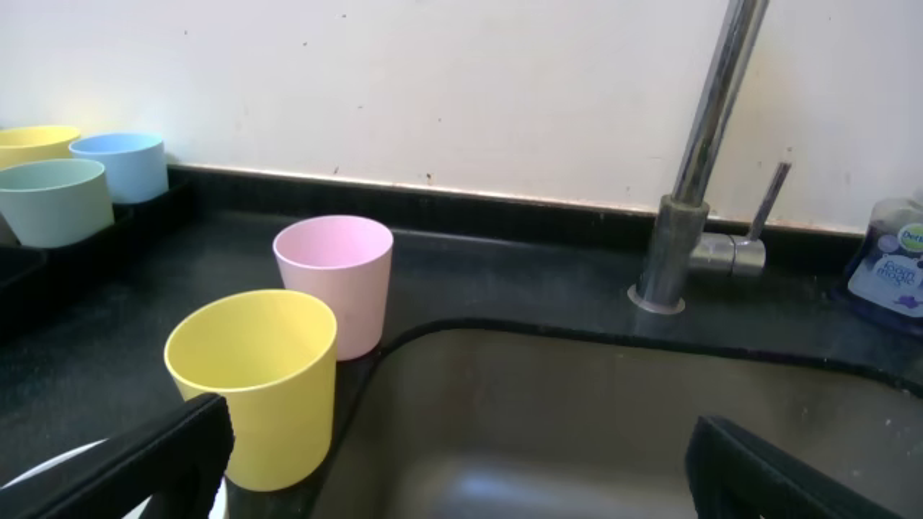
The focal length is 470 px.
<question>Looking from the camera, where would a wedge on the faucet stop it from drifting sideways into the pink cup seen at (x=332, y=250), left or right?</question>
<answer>Left</answer>
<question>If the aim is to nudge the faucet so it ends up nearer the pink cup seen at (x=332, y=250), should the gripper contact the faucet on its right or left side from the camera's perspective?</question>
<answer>Right</answer>
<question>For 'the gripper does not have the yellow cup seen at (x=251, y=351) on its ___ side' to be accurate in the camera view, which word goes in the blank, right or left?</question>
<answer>Right</answer>
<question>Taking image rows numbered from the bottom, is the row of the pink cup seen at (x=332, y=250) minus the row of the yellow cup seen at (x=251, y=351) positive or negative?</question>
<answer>Positive</answer>
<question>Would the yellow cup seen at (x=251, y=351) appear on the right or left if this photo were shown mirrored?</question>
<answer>Right</answer>
